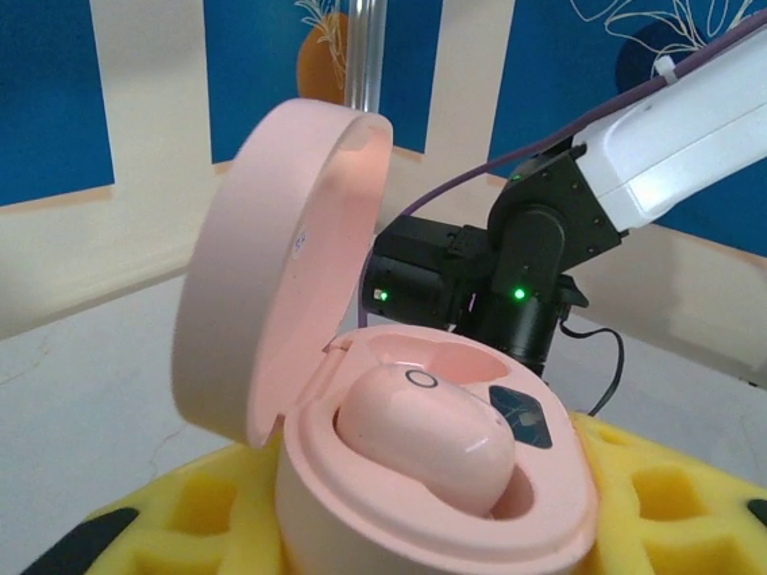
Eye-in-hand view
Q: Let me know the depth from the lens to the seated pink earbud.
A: Approx. 59 millimetres
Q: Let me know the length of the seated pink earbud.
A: Approx. 21 millimetres
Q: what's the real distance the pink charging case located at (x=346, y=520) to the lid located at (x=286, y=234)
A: Approx. 28 millimetres
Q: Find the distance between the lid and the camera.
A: Approx. 46 millimetres
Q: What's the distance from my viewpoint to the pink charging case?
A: Approx. 50 millimetres
